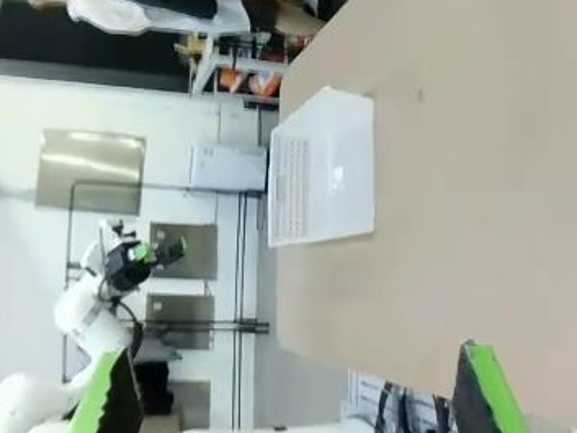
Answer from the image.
the spot at pixel (x=340, y=165) distance from viewpoint: 93.5 cm
the spot at pixel (x=190, y=49) distance from viewpoint: 342.1 cm
the basket @ (x=322, y=169) distance from viewpoint: 100.5 cm
the spot at pixel (x=105, y=258) distance from viewpoint: 115.4 cm
the spot at pixel (x=572, y=374) distance from viewpoint: 44.4 cm
the spot at pixel (x=536, y=152) distance from viewpoint: 50.6 cm
measured depth of the spot at pixel (x=415, y=374): 68.5 cm
the spot at pixel (x=259, y=165) distance from lens: 416.3 cm
